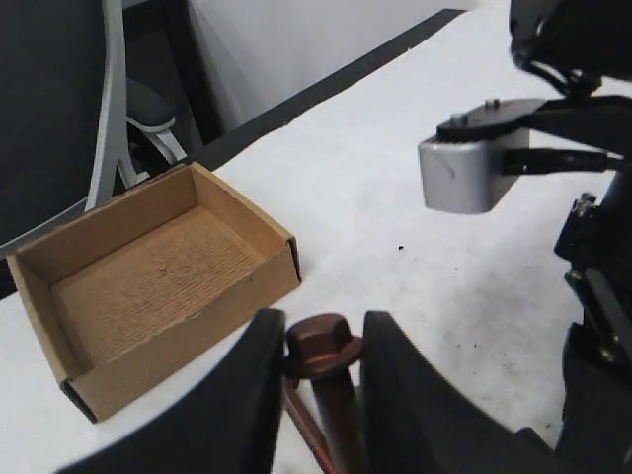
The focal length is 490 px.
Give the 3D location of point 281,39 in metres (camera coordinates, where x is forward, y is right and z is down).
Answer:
(1.091, -0.078, -0.392)

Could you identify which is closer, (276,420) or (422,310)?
(276,420)

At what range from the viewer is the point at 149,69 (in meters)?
1.35

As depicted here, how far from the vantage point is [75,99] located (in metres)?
0.66

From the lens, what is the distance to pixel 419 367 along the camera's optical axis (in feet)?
0.29

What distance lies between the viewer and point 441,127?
0.571 feet

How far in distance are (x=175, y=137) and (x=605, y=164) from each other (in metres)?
0.88

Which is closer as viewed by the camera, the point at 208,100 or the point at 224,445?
the point at 224,445

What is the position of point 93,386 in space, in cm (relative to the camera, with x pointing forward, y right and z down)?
(26.7, -12.1, 9.3)

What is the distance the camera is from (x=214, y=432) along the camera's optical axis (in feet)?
0.22

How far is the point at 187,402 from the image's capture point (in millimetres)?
76

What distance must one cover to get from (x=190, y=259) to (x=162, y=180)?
0.08 m

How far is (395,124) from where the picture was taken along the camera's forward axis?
493 mm

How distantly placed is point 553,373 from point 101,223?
1.102 feet

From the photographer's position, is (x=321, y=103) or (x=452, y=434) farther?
(x=321, y=103)

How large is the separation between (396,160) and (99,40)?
0.48 meters

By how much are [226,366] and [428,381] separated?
0.116 feet

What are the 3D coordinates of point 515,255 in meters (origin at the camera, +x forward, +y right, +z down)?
(0.323, 0.131, 0.026)

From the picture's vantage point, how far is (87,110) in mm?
682

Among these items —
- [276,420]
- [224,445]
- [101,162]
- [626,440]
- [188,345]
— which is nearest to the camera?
[224,445]

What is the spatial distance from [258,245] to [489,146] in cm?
23.1

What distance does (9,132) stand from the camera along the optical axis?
603mm

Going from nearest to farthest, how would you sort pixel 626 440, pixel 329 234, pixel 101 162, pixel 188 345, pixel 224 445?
pixel 224 445 → pixel 626 440 → pixel 188 345 → pixel 329 234 → pixel 101 162
